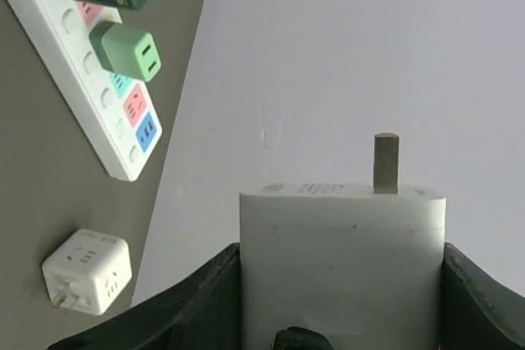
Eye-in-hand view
### If you nudge a selection box from the power strip at [111, 106] to the metal prong at [386, 144] on this image using arrow keys, do you press left or right?
Options: right | left
right

### In standard pixel coordinates, does the metal prong at [386, 144] have a larger x-coordinate than the white plug at [87, 273]?
Options: no | yes
yes

### Which is safer from a crop that removes the top part of the photo, the metal prong at [386, 144] or the white plug at [87, 273]?
Options: the metal prong | the white plug
the white plug

### If a flash went off at the camera, which object would its light reach first, the metal prong at [386, 144] or the white plug at [87, 273]?
Options: the white plug | the metal prong
the metal prong

### Which of the power strip at [111, 106] or the metal prong at [386, 144] could the wrist camera touch with a shorter straight move?
Options: the power strip | the metal prong
the metal prong

### If the picture stays fixed, which way must the frame move to put the power strip at [111, 106] in the centre, left or right?
Options: right | left
left

